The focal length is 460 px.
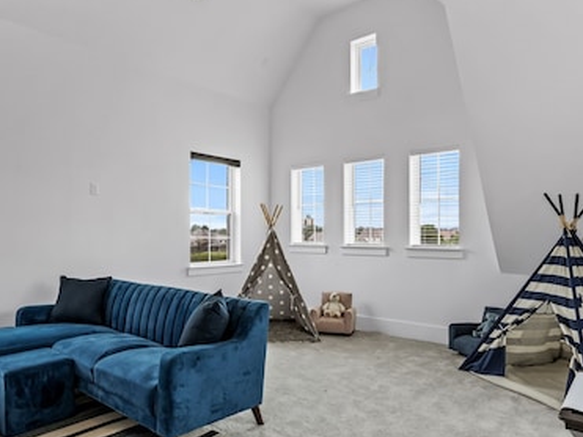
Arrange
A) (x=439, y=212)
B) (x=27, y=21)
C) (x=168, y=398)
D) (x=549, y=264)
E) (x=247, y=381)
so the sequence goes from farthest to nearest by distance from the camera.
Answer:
(x=439, y=212) > (x=27, y=21) > (x=549, y=264) > (x=247, y=381) > (x=168, y=398)

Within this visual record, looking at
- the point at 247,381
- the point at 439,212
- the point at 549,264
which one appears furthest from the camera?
the point at 439,212

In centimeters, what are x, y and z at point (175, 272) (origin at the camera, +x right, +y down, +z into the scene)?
(-139, 66, 551)

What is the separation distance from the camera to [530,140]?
374 cm

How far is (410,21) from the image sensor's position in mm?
5360

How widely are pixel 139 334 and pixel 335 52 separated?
431 cm

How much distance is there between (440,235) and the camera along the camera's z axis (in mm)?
5207

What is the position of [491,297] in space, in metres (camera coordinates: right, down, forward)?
(2.07, 0.83, 4.78)

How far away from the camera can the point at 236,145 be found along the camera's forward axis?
20.6 ft

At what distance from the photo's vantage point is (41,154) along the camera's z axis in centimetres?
436

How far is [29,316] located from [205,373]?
2092mm

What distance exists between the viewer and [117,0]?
4532 millimetres

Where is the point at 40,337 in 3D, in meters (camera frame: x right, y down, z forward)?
(-1.79, 0.85, 3.25)

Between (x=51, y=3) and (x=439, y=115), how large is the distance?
155 inches

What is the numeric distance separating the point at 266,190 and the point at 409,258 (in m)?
2.33

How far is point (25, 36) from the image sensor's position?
14.1ft

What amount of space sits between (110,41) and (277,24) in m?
2.01

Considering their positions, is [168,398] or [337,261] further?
[337,261]

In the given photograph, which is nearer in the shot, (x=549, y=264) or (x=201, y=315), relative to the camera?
(x=201, y=315)

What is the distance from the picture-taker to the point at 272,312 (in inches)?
223

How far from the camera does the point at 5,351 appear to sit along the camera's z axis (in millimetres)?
3005

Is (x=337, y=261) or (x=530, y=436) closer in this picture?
(x=530, y=436)

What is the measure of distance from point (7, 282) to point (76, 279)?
563 mm
